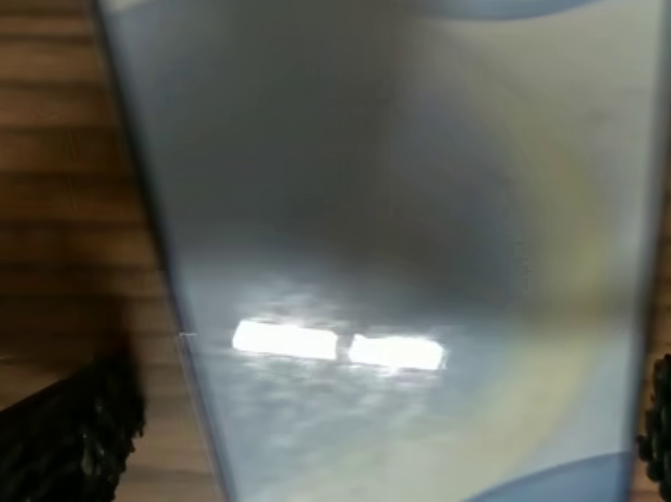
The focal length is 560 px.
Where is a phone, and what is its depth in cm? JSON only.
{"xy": [390, 51], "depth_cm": 7.8}
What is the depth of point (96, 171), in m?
0.082
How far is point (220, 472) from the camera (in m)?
0.106
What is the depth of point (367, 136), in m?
0.082
